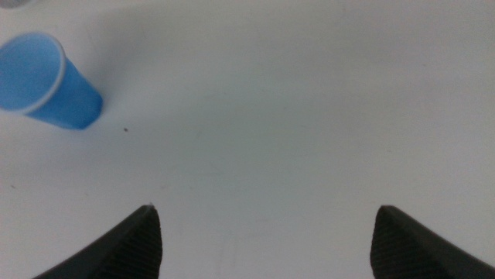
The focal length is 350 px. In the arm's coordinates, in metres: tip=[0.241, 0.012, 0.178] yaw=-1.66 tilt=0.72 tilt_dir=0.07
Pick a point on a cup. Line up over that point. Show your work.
Cup: at (59, 101)
Spot straight below the gripper: (285, 258)
Offset right in the picture ≈ -0.175 m
Offset up in the picture ≈ 0.118 m
Picture right, in the arm's axes = (cos(yaw), sin(yaw)) = (cos(-1.66), sin(-1.66)) = (-0.089, -0.996)
Picture up, in the arm's axes = (-sin(yaw), cos(yaw)) = (0.996, -0.089)
Move = offset right × picture right + offset up × picture up = -0.175 × (-0.089, -0.996) + 0.118 × (0.996, -0.089) = (0.133, 0.164) m
New position = tip + move = (0.241, 0.012) + (0.133, 0.164) = (0.374, 0.176) m
Distance to move = √(0.133² + 0.164²) = 0.211 m
Already lined up (within 0.02 m)? 0.211 ≥ 0.02, so no
